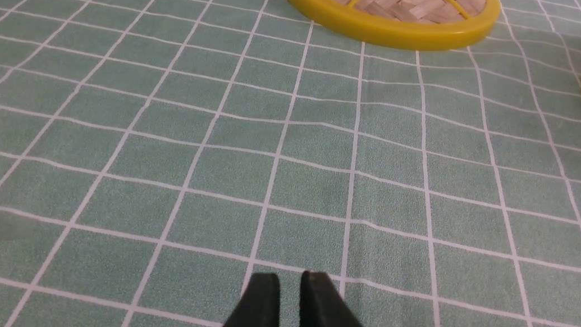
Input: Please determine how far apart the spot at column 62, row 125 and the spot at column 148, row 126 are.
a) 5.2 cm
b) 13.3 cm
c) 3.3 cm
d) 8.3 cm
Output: a)
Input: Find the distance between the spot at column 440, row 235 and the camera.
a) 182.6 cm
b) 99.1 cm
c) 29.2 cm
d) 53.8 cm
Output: c)
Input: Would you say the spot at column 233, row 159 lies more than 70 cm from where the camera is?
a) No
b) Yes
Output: a)
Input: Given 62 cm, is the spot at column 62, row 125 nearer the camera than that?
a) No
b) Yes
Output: b)
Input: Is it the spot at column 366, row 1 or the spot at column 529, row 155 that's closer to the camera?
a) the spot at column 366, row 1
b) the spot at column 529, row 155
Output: b)
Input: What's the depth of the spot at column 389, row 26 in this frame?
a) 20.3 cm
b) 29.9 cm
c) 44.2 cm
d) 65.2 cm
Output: c)
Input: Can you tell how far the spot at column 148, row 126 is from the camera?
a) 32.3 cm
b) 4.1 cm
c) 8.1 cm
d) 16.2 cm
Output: a)
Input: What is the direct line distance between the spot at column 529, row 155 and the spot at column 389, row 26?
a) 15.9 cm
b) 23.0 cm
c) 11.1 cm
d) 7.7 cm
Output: a)
